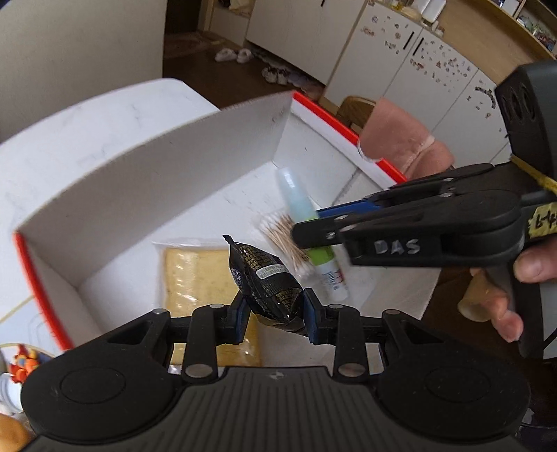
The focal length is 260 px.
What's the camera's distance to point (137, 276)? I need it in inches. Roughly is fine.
I'd estimate 8 inches.
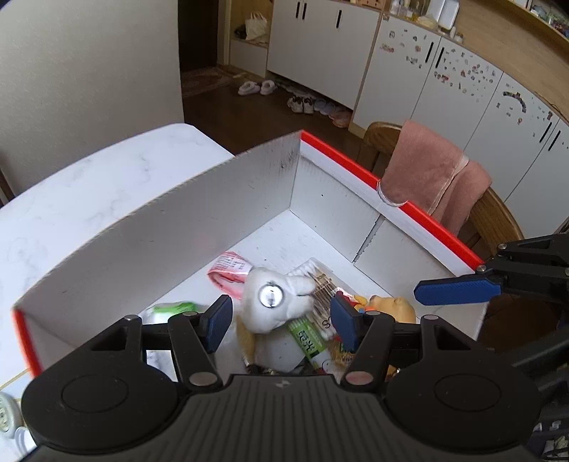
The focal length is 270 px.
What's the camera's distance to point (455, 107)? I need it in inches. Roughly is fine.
I'd estimate 46 inches.
